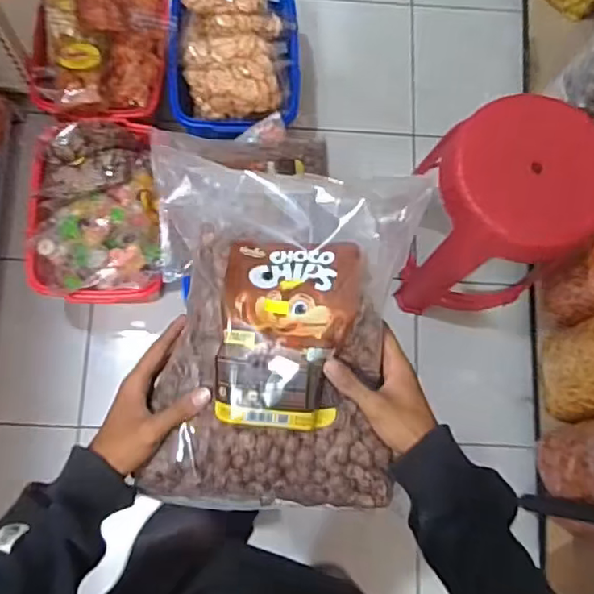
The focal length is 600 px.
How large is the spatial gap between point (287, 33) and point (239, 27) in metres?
0.115

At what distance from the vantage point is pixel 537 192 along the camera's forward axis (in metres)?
1.129

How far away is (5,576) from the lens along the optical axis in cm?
44.2

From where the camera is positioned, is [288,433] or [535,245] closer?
[288,433]

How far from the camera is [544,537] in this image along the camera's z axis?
4.586 feet

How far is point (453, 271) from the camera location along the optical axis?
1324 millimetres

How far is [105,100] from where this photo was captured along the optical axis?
1.348 metres

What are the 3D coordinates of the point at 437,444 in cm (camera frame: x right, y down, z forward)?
(12.3, 13.0, 53.0)

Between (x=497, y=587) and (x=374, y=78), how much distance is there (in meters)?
1.602

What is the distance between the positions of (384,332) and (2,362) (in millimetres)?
1158

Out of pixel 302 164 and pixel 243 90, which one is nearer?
pixel 302 164

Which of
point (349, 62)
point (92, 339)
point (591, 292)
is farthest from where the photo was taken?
point (349, 62)

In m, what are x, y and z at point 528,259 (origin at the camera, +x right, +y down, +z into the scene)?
(0.455, -0.073, 1.210)

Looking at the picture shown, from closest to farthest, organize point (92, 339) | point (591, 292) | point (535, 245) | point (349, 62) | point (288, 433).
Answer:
point (288, 433) → point (535, 245) → point (591, 292) → point (92, 339) → point (349, 62)

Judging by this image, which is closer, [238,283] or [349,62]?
[238,283]

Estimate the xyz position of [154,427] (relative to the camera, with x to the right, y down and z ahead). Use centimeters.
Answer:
(-12.4, 11.4, 51.2)

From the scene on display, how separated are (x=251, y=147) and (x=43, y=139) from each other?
0.485 meters

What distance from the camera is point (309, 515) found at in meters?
1.441

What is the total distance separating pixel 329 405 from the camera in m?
0.525

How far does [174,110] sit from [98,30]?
233 mm

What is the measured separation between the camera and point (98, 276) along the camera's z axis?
1.251m

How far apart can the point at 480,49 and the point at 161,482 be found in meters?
1.632

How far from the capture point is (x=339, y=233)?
1.836 ft
